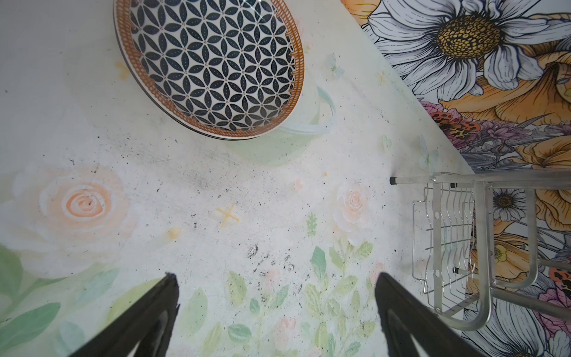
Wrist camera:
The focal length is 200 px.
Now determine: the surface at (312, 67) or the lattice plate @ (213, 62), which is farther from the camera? the surface at (312, 67)
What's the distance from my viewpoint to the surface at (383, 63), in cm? approximately 45.5 centimeters
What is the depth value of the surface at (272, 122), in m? approximately 0.245 meters
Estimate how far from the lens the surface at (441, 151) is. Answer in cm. approximately 58.1 centimeters
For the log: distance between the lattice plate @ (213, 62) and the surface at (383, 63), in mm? approximately 399 millimeters
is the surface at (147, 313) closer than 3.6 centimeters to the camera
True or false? false
